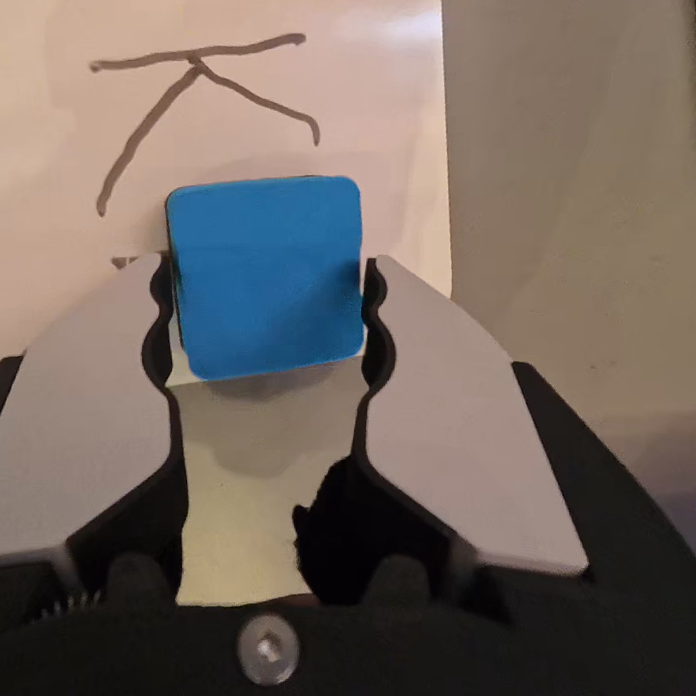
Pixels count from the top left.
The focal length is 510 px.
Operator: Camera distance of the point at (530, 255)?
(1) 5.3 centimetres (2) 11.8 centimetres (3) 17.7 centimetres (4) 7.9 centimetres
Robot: (3)
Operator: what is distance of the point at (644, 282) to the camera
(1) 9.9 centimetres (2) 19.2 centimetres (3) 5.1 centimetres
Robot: (2)
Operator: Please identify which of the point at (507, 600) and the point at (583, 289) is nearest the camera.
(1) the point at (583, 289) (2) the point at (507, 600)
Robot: (2)
